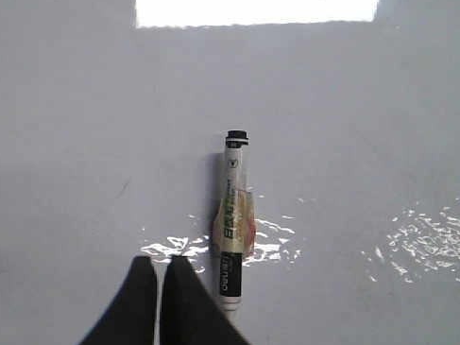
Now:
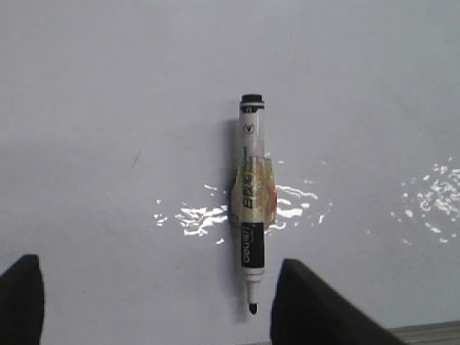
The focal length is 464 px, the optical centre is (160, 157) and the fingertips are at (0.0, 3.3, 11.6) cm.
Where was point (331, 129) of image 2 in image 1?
[309, 168]
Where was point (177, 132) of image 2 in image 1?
[164, 162]
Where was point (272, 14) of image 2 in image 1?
[260, 53]
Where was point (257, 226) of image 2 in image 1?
[235, 256]
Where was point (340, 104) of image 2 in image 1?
[318, 145]
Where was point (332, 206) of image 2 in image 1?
[307, 241]
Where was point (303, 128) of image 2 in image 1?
[283, 165]
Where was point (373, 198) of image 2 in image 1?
[345, 237]
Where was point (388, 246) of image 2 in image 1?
[357, 282]
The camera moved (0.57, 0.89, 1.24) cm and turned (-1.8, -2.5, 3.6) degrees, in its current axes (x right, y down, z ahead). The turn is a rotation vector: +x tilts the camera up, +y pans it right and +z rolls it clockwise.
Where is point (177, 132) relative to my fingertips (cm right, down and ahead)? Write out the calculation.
In image 1: (164, 162)
Lens distortion: small, but the parallax is too slight for a reliable depth
Depth by eye ≈ 31.5 cm
Right of the camera = (x - centre x) × depth / focal length = (177 - 160) × 31.5 / 464 = 1.2 cm
Down from the camera = (y - centre y) × depth / focal length = (132 - 157) × 31.5 / 464 = -1.7 cm
From the fingertips = (right, down, depth) - fingertips = (1.2, -1.7, 31.5) - (0.0, 3.3, 11.6) = (1.2, -5.0, 19.9) cm
If I closed now, would that point be between the fingertips? no
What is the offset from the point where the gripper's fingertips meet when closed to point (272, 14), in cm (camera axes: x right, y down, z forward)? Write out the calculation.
In image 1: (260, 53)
Lens distortion: small, but the parallax is too slight for a reliable depth
Depth by eye ≈ 32.7 cm
Right of the camera ≈ 7.8 cm
Down from the camera ≈ -9.9 cm
From the fingertips = (right, down, depth) - fingertips = (7.8, -9.9, 32.7) - (0.0, 3.3, 11.6) = (7.8, -13.2, 21.1) cm
If I closed now, would that point be between the fingertips? no
